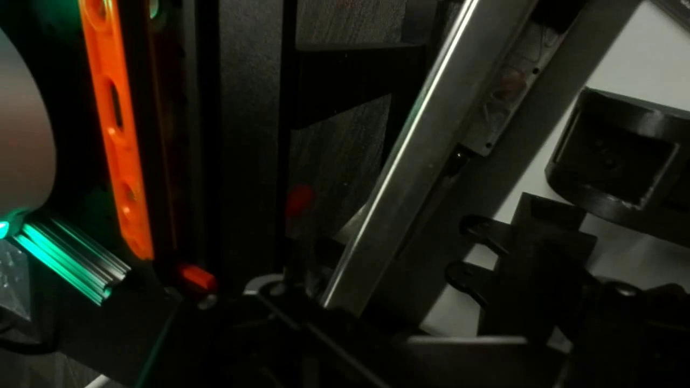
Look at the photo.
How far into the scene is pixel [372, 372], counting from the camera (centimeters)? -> About 7.7 centimeters
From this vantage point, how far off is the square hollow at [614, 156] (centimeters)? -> About 15.4 centimeters
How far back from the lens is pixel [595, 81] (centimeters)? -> About 18.3 centimeters
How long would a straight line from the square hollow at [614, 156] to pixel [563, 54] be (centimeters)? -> About 5.9 centimeters
